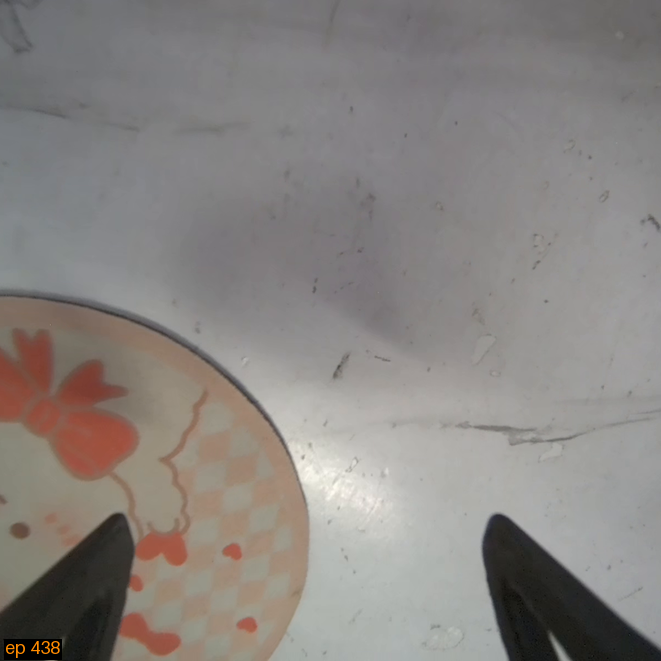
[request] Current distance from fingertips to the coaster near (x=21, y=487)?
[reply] around 9.8cm
